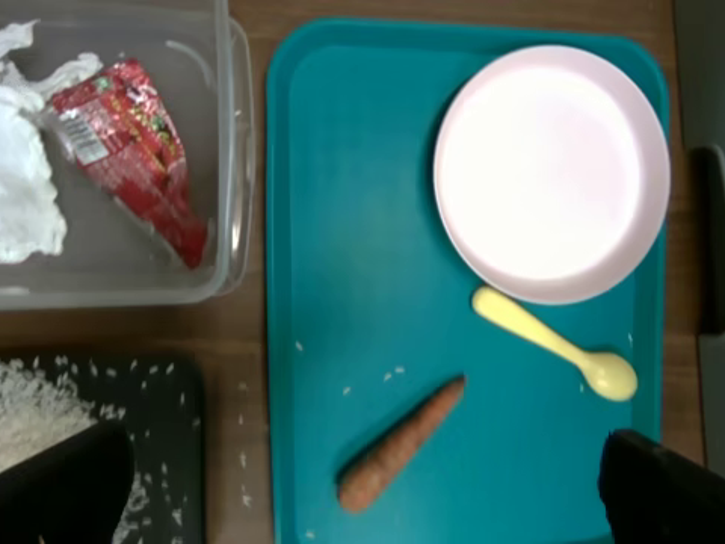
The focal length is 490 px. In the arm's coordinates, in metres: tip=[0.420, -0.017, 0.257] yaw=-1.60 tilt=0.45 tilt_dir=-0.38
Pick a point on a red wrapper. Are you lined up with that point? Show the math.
Red wrapper: pixel (117, 129)
Where the gripper would land: (305, 308)
Gap right in the picture ≈ -0.120 m
Gap up in the picture ≈ 0.116 m
Picture right, in the arm's axes = (cos(yaw), sin(yaw)) = (cos(-1.60), sin(-1.60)) = (-0.029, -1.000)
Picture up, in the arm's axes = (-sin(yaw), cos(yaw)) = (1.000, -0.029)
Move = gap right · picture right + gap up · picture up = -0.120 · (-0.029, -1.000) + 0.116 · (1.000, -0.029) = (0.119, 0.117) m
New position = tip + move = (0.420, -0.017) + (0.119, 0.117) = (0.539, 0.100) m
Length of the move = √(0.119² + 0.117²) = 0.167 m
Lined up (within 0.02 m)? 0.167 ≥ 0.02, so no
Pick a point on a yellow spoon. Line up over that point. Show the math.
Yellow spoon: pixel (606, 369)
Where the gripper would land: (305, 308)
Gap right in the picture ≈ 0.233 m
Gap up in the picture ≈ -0.048 m
Picture right, in the arm's axes = (cos(yaw), sin(yaw)) = (cos(-1.60), sin(-1.60)) = (-0.029, -1.000)
Picture up, in the arm's axes = (-sin(yaw), cos(yaw)) = (1.000, -0.029)
Move = gap right · picture right + gap up · picture up = 0.233 · (-0.029, -1.000) + (-0.048) · (1.000, -0.029) = (-0.055, -0.232) m
New position = tip + move = (0.420, -0.017) + (-0.055, -0.232) = (0.365, -0.249) m
Length of the move = √((-0.055)² + (-0.232)²) = 0.238 m
Lined up before moving (within 0.02 m)? 0.238 ≥ 0.02, so no
